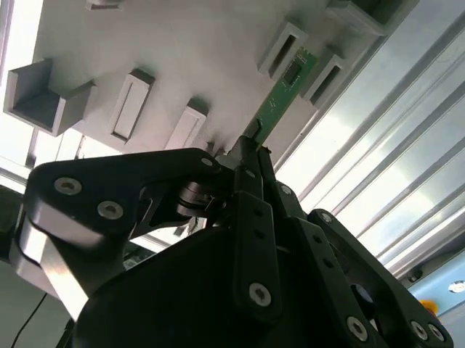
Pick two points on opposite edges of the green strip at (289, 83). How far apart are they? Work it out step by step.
Physical size ≈ 5.5 cm
Opposite edges: (253, 138), (310, 54)
Size in pixels = √((310 − 253)² + (138 − 54)²) = 102 px
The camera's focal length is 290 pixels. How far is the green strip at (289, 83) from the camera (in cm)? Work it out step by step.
Depth = focal length × physical size / size in pixels = 290 × 5.5 / 102 = 15.6 cm
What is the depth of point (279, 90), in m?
0.17
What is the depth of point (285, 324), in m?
0.07
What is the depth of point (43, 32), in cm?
20.5
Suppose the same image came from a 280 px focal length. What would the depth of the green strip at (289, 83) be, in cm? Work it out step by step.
Depth = focal length × physical size / size in pixels = 280 × 5.5 / 102 = 15.1 cm
